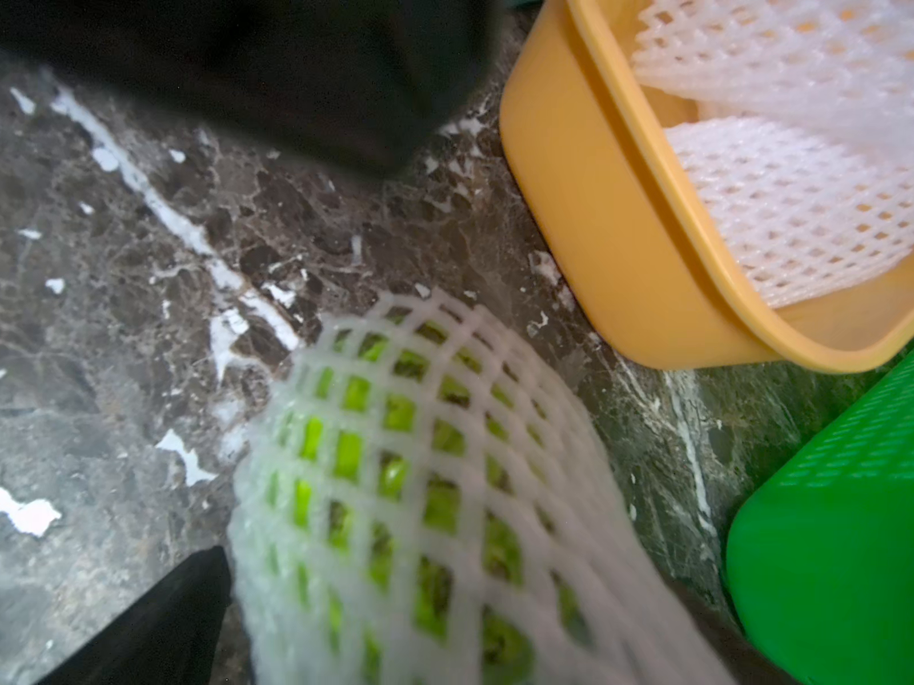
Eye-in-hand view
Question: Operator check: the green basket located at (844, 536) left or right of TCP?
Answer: right

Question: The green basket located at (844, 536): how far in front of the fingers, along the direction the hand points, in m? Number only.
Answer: 0.024

